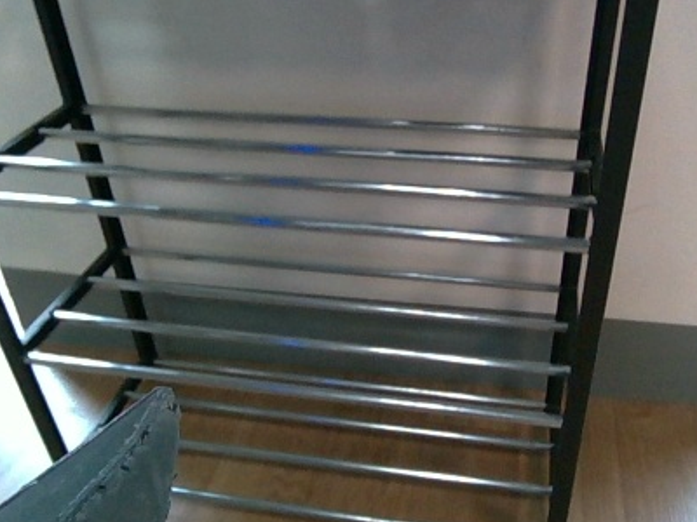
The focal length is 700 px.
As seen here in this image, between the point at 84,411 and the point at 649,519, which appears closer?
the point at 649,519

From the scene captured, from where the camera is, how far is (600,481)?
2.386 ft

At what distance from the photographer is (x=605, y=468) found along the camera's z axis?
2.426 ft

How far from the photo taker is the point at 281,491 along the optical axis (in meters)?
0.754

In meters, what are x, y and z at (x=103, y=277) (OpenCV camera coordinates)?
(-0.278, 0.019, 0.818)

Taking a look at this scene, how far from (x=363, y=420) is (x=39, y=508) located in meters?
0.764

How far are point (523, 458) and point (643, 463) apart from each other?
0.435 feet

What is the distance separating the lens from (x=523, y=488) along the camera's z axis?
0.701 metres

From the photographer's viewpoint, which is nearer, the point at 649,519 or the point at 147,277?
the point at 649,519

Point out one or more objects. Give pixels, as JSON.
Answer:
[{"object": "shoe rack", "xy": [305, 230]}, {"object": "grey skirting board", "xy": [671, 364]}]

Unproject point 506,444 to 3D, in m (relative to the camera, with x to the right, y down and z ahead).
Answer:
(0.174, 0.202, 0.752)

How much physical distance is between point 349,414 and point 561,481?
0.996 feet

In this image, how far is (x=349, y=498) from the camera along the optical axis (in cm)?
74.1

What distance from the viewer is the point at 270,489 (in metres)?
0.757

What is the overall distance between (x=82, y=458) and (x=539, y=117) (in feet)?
1.905

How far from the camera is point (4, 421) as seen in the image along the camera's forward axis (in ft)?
2.864

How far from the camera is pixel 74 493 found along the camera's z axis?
78 millimetres
